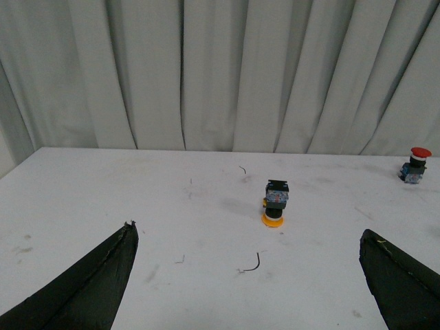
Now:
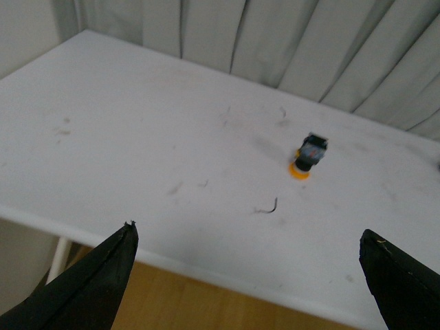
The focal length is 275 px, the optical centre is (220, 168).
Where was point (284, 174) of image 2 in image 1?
[259, 227]
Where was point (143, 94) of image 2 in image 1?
[104, 190]
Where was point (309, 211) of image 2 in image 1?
[293, 255]
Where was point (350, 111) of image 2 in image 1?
[304, 151]
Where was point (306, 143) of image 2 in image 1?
[268, 190]
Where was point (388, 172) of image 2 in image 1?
[357, 195]
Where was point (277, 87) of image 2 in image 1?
[231, 150]
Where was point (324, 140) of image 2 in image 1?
[284, 183]
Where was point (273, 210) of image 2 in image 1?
[258, 265]
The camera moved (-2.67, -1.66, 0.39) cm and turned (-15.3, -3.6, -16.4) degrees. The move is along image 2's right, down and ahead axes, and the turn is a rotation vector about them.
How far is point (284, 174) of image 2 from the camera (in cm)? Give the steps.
Same point in image 1: (259, 227)
Lens distortion: small
With the camera's turn undone = (259, 227) rotated by (15.3, 3.6, 16.4) degrees = (268, 165)
Disparity in x = 268 - 284 = -16 px
Pixels from centre = 268 - 220 = 48 px
Depth = (focal length * move right - pixels from centre * move ahead) / disparity = (275 * (-2.67) - 48 * 0.39) / (-16) = (-734.25 - 18.72) / (-16) = -752.97 / (-16) = 47.1 cm
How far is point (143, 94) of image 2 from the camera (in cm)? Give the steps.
Same point in image 1: (104, 190)
Lens distortion: small
With the camera's turn undone = (104, 190) rotated by (15.3, 3.6, 16.4) degrees = (130, 85)
Disparity in x = 130 - 143 = -13 px
Pixels from centre = 130 - 220 = -90 px
Depth = (focal length * move right - pixels from centre * move ahead) / disparity = (275 * (-2.67) - (-90) * 0.39) / (-13) = (-734.25 - (-35.1)) / (-13) = -699.15 / (-13) = 53.8 cm
